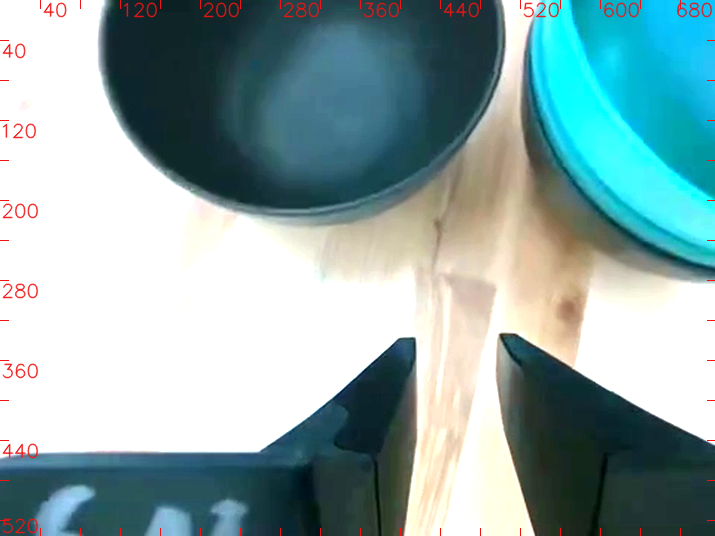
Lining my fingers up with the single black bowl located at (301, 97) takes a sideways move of 6.4 centimetres to the left.
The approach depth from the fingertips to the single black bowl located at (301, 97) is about 15.9 centimetres.
